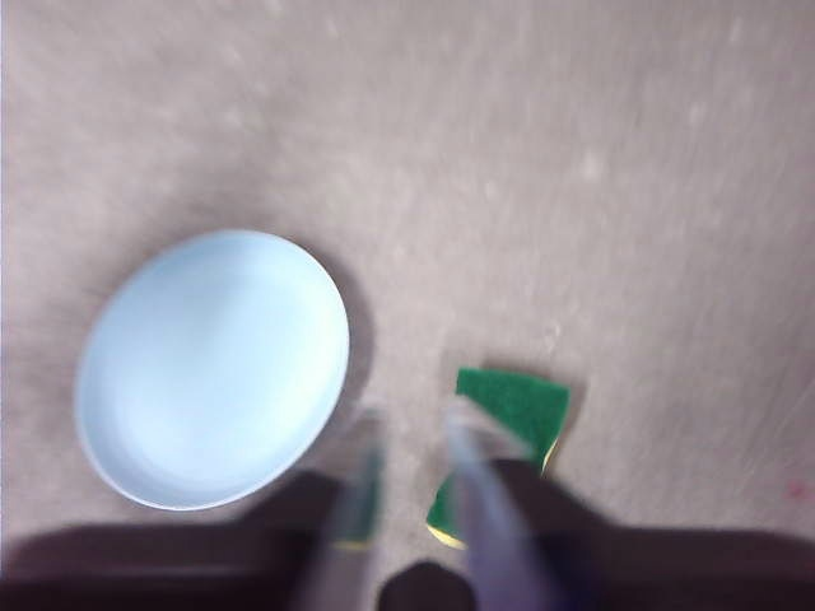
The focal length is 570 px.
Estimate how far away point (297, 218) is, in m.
0.467
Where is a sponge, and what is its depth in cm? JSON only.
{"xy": [517, 402], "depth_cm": 33.4}
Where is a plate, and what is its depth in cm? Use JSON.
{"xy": [210, 363], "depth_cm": 42.1}
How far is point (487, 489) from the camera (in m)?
0.090
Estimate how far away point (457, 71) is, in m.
0.498
